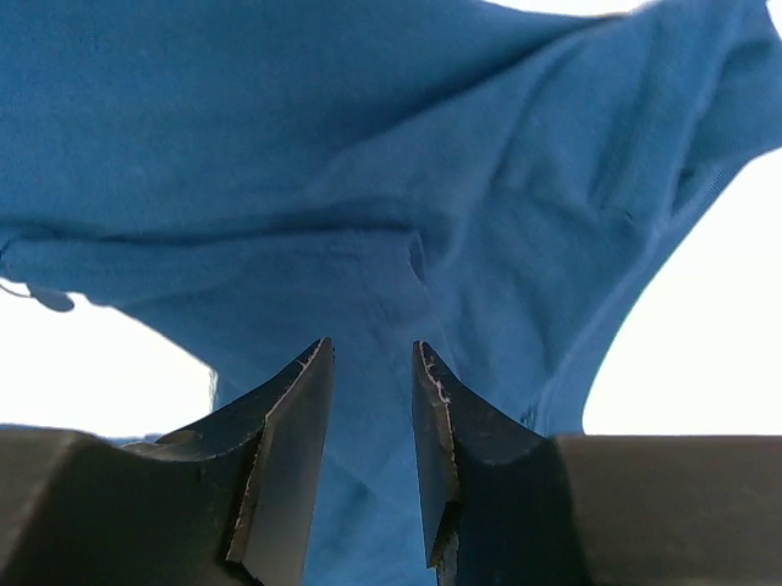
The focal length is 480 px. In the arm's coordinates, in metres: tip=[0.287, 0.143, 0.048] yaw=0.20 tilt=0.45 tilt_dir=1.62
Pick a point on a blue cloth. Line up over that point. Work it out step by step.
Blue cloth: at (466, 176)
Where the gripper would land: (368, 311)
Error right in the picture ≈ 0.030 m
Error up in the picture ≈ 0.051 m
Picture right, in the arm's axes = (cos(yaw), sin(yaw)) = (cos(0.20), sin(0.20)) = (0.980, 0.199)
Picture up, in the arm's axes = (-sin(yaw), cos(yaw)) = (-0.199, 0.980)
Move = error right × picture right + error up × picture up = 0.030 × (0.980, 0.199) + 0.051 × (-0.199, 0.980) = (0.019, 0.056) m
Goal = tip + move = (0.287, 0.143) + (0.019, 0.056) = (0.306, 0.199) m
Length of the move = √(0.019² + 0.056²) = 0.059 m
Lined up before the move (within 0.02 m)? 0.059 ≥ 0.02, so no
